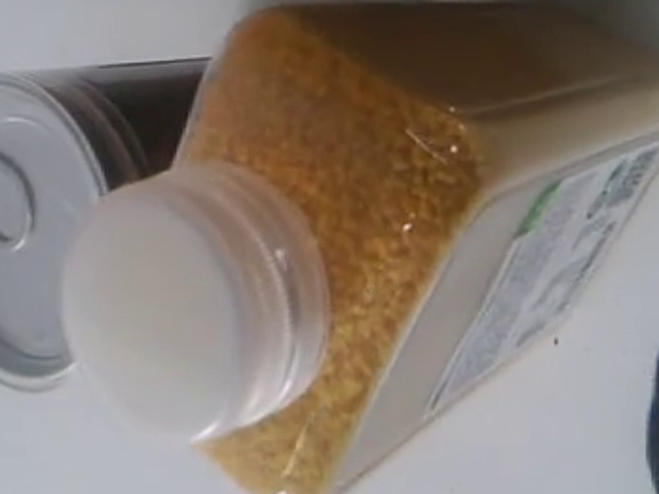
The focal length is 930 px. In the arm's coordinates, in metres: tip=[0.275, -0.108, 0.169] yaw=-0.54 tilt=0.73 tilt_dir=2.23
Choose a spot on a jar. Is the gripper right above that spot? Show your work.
Jar: pixel (401, 185)
Where the gripper would land: (433, 337)
Offset right in the image ≈ -0.002 m
Offset up in the image ≈ 0.025 m
Image right, in the arm's axes = (cos(yaw), sin(yaw)) = (cos(-0.54), sin(-0.54)) = (0.858, -0.514)
Image up, in the arm's axes = (-sin(yaw), cos(yaw)) = (0.514, 0.858)
Move = offset right × image right + offset up × image up = -0.002 × (0.858, -0.514) + 0.025 × (0.514, 0.858) = (0.011, 0.022) m
Target = tip + move = (0.275, -0.108) + (0.011, 0.022) = (0.286, -0.086) m
Length of the move = √(0.011² + 0.022²) = 0.025 m
Lined up (within 0.02 m)? 0.025 ≥ 0.02, so no
